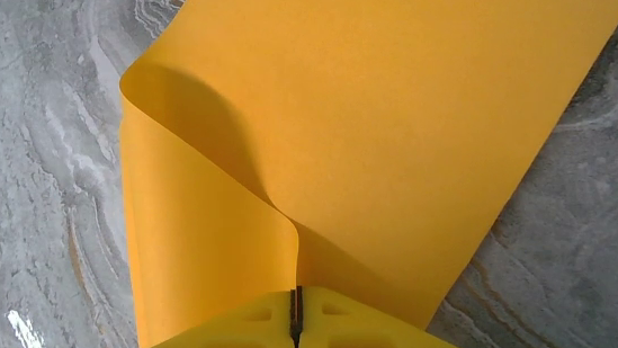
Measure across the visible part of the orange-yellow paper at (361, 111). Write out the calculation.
Real size ≈ 10.0 cm
Edge pixels: (124, 111), (561, 111)
Apparent size = 561 − 124 = 437 px
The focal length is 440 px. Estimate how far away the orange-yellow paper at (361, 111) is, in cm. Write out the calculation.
Distance from the camera = focal length × real size / apparent size = 440 × 10.0 / 437 = 10.1 cm
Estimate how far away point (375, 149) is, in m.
0.095
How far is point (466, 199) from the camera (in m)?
0.087
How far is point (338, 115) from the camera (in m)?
0.099
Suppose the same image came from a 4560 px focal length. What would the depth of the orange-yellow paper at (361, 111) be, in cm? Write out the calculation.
Distance from the camera = focal length × real size / apparent size = 4560 × 10.0 / 437 = 104.3 cm
